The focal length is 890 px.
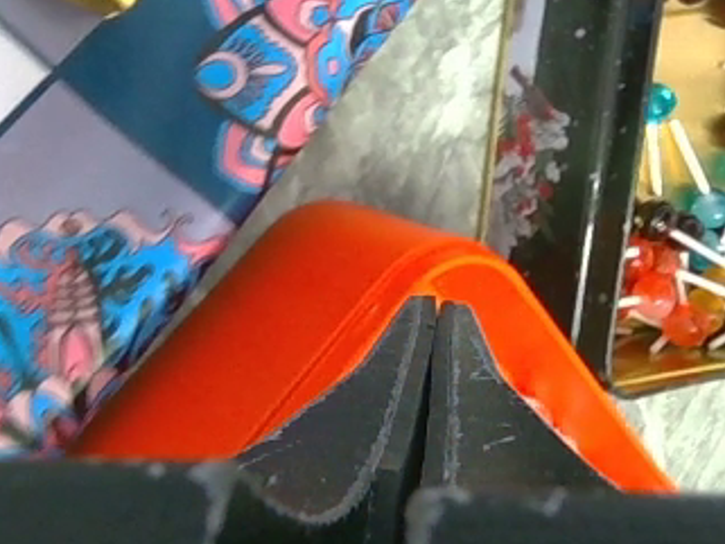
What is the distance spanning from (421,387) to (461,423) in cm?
1.3

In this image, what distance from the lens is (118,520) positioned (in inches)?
1.36

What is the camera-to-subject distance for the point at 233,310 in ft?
0.667

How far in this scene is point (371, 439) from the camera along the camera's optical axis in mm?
88

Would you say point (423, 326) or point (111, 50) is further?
point (111, 50)

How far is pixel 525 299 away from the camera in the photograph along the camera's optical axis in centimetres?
18.9

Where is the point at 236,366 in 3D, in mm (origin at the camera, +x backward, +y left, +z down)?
(-187, 25, 19)

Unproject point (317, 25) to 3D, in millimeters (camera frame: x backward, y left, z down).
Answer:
(-198, 10, -55)

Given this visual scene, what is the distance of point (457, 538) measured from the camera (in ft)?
0.107

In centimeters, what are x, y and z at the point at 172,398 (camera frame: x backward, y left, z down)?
(-19.4, 3.9, 2.6)

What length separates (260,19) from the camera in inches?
7.78

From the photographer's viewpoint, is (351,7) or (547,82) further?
(547,82)

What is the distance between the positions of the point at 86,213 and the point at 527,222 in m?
0.111

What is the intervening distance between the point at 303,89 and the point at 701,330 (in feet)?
0.509

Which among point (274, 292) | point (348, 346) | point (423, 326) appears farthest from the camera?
point (274, 292)

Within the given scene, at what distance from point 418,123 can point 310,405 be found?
0.489ft

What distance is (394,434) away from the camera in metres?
0.089

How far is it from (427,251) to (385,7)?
0.060 m

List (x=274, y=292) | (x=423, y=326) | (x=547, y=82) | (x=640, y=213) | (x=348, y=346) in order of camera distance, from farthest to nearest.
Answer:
1. (x=640, y=213)
2. (x=547, y=82)
3. (x=274, y=292)
4. (x=348, y=346)
5. (x=423, y=326)

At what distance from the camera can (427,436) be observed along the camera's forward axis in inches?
3.53

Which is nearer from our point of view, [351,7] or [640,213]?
[351,7]

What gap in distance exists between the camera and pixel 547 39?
0.230m

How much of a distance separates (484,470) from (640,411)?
0.256 m
